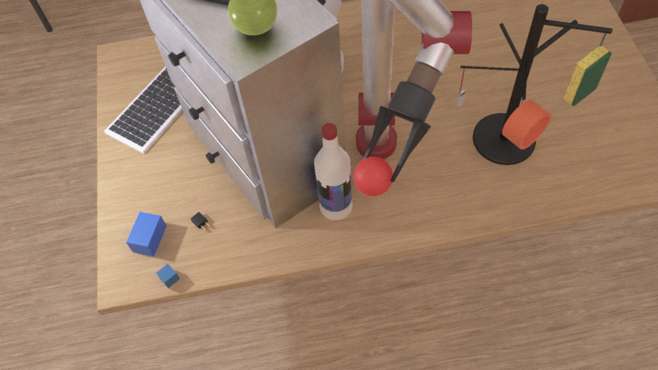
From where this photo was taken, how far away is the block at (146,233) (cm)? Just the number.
147
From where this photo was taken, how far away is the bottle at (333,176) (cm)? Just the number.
136
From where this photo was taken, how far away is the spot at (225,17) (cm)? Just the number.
116
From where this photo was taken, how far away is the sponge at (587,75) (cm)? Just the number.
122
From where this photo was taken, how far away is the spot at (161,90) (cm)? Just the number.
173
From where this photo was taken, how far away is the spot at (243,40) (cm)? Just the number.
113
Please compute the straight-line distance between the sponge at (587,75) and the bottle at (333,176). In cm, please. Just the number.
52
